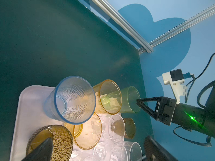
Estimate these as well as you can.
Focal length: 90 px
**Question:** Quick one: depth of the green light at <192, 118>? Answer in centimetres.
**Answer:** ~24 cm

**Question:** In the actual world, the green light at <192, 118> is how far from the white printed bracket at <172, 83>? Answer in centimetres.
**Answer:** ~9 cm

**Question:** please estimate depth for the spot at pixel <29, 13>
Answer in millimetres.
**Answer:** ~268 mm

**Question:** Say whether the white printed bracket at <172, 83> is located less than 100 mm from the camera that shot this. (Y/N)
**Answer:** N

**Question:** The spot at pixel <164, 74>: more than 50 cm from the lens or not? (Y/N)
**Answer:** N

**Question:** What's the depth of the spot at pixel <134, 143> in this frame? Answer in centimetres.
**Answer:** ~33 cm

